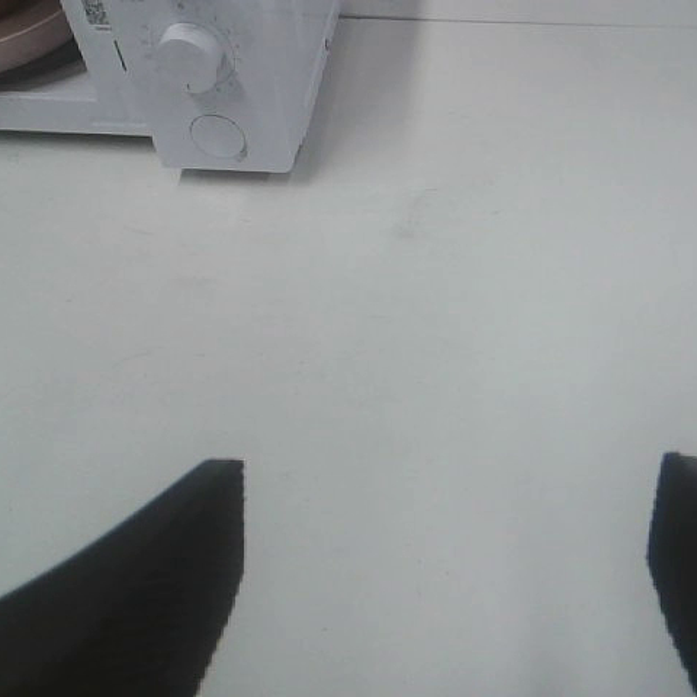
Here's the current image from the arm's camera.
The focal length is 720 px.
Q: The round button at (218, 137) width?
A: 1.4 in
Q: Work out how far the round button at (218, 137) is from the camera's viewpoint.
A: 19.3 in
